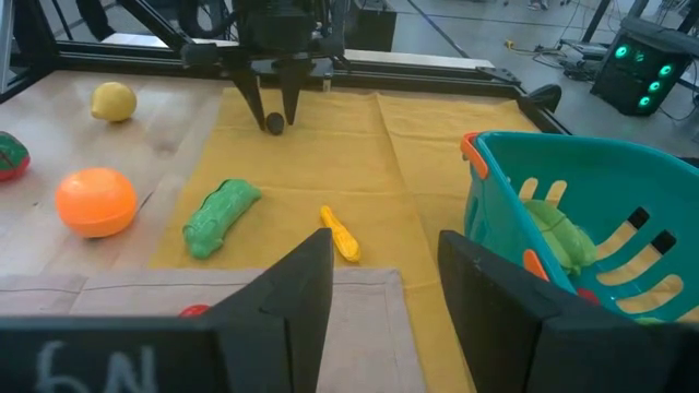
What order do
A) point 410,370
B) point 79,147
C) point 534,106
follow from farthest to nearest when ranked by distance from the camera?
point 534,106, point 79,147, point 410,370

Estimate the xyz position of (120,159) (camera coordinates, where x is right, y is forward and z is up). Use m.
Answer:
(-0.235, 0.365, 0.035)

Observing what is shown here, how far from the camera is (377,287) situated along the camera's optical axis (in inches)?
10.59

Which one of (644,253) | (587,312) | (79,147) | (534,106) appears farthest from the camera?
(534,106)

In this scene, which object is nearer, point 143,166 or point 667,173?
point 667,173

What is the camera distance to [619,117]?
264.9 centimetres

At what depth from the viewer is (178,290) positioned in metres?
0.25

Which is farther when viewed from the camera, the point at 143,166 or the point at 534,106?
the point at 534,106

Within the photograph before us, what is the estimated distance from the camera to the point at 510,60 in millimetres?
3242

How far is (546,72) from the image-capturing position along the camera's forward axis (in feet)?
10.27

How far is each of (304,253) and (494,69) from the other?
64.3cm

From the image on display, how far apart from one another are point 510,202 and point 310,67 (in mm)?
299

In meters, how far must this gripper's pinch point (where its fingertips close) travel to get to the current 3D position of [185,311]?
0.17

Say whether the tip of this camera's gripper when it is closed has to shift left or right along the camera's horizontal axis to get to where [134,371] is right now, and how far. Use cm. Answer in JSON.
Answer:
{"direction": "left", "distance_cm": 3.2}

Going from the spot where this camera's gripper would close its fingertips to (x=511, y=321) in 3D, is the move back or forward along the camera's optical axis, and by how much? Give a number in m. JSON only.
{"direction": "back", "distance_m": 0.042}

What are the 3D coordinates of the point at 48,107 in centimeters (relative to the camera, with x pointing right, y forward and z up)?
(-36.5, 42.9, 10.5)

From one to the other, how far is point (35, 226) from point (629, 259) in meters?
0.49

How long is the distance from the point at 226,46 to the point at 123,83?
22.0 centimetres

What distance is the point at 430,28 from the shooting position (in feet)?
12.31

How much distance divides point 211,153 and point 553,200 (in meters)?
0.36

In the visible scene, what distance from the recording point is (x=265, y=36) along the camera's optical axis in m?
0.36

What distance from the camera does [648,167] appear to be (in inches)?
10.86

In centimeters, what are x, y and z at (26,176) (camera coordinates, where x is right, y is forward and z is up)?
(-30.2, 33.1, 1.7)

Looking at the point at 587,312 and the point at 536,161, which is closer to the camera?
the point at 587,312

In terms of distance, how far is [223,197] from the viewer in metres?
0.30

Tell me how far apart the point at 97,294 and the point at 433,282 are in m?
0.24

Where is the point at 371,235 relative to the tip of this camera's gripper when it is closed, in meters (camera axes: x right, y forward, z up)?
(0.010, 0.202, -0.017)
